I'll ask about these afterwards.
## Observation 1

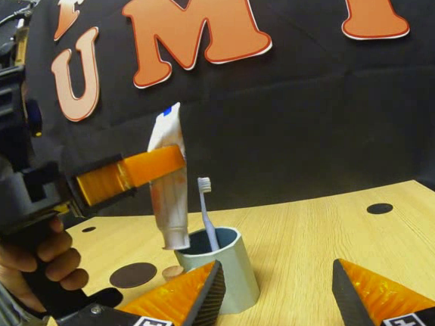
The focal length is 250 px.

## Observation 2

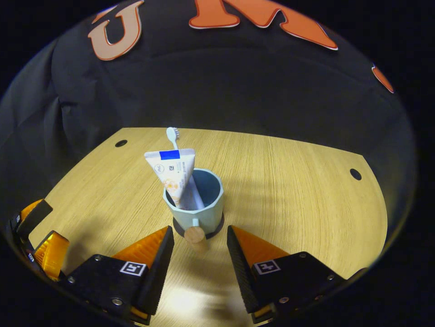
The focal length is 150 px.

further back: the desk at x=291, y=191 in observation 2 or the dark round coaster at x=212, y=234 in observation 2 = the desk
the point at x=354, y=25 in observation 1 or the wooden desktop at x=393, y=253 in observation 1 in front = the wooden desktop at x=393, y=253 in observation 1
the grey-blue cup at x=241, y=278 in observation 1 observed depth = 8.7 in
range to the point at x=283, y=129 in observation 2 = 16.8 in
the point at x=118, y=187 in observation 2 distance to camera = 12.4 in
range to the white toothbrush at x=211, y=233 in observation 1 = 10.0 in
